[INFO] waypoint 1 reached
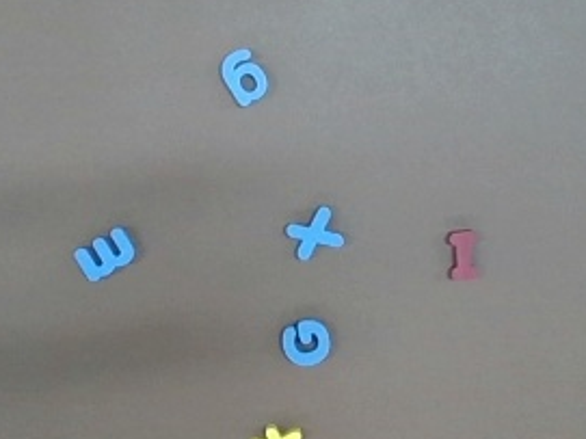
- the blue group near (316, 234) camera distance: 54.4 centimeters
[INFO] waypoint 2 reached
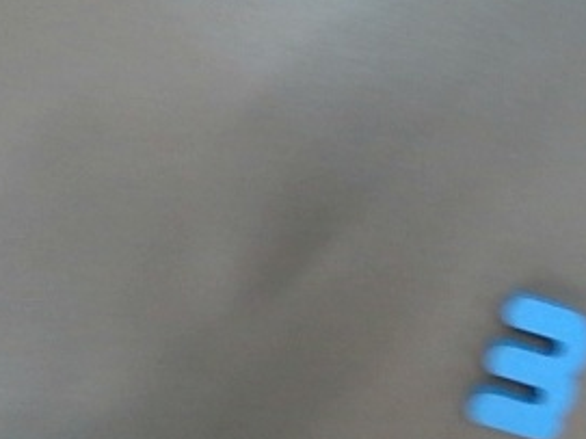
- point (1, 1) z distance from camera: 22.0 centimeters
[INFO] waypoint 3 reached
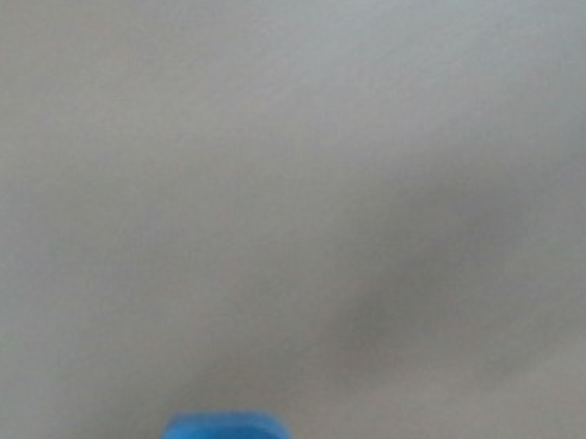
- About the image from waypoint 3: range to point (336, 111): 20.5 centimeters
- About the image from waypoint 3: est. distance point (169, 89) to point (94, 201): 3.4 centimeters
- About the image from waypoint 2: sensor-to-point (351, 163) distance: 22.4 centimeters
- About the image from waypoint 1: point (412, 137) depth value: 54.0 centimeters
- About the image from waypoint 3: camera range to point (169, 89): 20.5 centimeters
